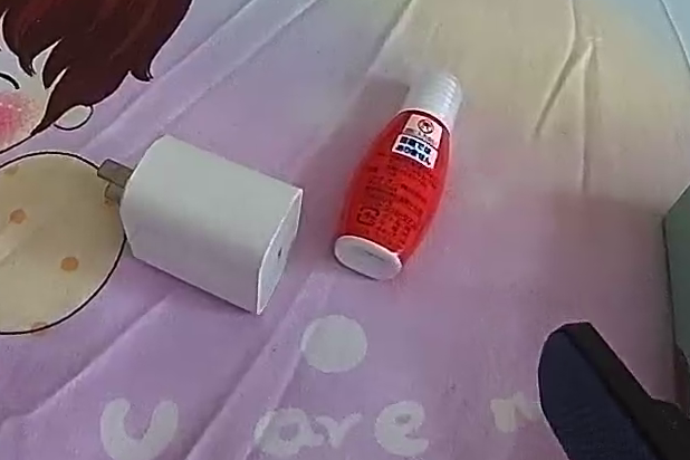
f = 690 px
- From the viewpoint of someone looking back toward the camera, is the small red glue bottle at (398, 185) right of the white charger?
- no
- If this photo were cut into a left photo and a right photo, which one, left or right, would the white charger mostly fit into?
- left
